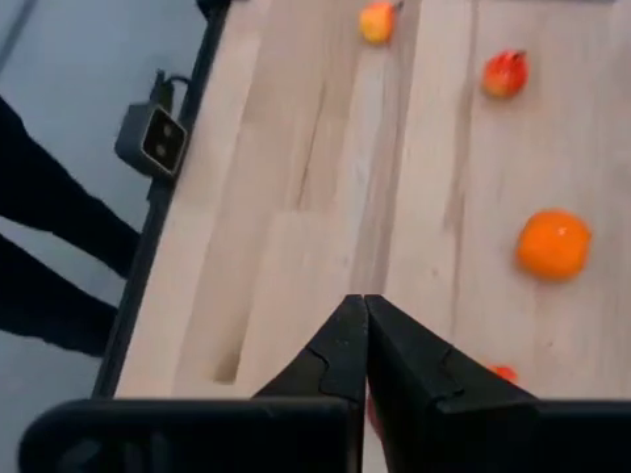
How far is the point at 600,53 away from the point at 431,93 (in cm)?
12.4

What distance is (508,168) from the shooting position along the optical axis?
29.6 cm

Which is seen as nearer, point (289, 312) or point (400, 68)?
point (289, 312)

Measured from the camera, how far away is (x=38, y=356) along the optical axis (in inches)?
48.76

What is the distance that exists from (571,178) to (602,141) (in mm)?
35

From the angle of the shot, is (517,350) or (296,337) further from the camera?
(296,337)

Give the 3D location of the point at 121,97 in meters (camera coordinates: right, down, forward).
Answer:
(-0.743, -0.531, 1.628)

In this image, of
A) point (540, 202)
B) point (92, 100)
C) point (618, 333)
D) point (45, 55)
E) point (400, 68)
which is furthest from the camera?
point (45, 55)

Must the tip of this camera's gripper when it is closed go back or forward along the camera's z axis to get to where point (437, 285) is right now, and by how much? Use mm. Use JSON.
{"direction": "forward", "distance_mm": 172}

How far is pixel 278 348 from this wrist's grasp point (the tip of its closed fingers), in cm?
19.7

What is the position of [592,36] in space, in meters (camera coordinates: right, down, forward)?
(0.209, -0.151, 0.316)

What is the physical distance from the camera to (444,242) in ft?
0.95

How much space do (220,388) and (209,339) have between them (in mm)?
35

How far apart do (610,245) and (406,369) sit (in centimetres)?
26.2

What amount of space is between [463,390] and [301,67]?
1.169ft

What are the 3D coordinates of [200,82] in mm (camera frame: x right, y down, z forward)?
(-106, -143, 394)

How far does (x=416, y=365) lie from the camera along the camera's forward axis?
0.220 ft

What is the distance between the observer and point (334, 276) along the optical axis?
30.0 centimetres

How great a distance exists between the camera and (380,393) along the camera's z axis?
8.4 cm

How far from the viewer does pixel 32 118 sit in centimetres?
172.7

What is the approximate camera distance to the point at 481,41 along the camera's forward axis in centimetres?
33.7

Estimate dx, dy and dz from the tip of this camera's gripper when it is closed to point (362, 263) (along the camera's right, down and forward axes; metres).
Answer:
(0.021, 0.000, 0.190)

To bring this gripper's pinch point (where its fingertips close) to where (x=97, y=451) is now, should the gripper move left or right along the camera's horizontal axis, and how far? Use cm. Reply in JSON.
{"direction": "left", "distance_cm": 3.0}

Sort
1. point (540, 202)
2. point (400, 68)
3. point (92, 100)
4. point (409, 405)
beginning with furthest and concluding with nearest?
point (92, 100) > point (400, 68) > point (540, 202) > point (409, 405)

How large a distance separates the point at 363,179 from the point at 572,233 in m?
0.14

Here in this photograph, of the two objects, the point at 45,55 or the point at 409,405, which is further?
the point at 45,55

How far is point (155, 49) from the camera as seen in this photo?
1.65 m
